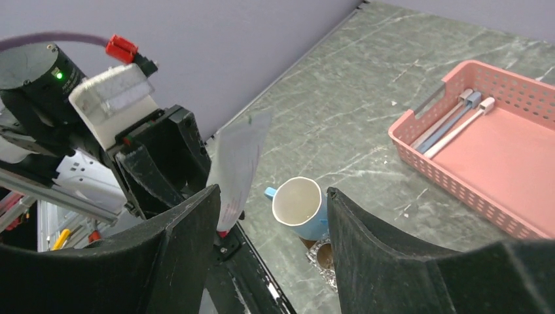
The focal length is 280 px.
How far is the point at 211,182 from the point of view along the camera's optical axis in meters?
0.211

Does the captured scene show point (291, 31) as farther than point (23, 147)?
Yes

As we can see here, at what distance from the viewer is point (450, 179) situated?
0.431 metres

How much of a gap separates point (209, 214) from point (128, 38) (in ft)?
2.134

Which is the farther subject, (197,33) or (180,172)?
(197,33)

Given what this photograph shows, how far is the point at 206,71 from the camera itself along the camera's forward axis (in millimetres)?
765

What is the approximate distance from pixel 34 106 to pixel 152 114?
92 millimetres

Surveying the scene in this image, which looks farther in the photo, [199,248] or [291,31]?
[291,31]

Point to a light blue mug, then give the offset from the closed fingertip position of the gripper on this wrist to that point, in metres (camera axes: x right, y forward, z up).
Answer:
(300,205), offset (0.036, 0.339, -0.067)

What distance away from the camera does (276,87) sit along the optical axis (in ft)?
2.713

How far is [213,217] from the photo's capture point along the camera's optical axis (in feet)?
0.437

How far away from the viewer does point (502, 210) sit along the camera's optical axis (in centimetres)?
36.9

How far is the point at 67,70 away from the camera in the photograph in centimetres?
23.7

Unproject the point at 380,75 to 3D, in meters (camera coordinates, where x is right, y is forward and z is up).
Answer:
(0.237, 0.686, 0.194)

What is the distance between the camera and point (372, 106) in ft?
2.128

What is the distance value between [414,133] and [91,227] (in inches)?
35.22

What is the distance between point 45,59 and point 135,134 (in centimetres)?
9.3

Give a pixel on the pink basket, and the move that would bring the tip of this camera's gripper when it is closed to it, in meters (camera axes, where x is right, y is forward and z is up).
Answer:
[451, 183], offset (0.271, 0.293, -0.025)

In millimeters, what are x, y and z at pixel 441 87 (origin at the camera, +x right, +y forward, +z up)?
(285, 506, 123)
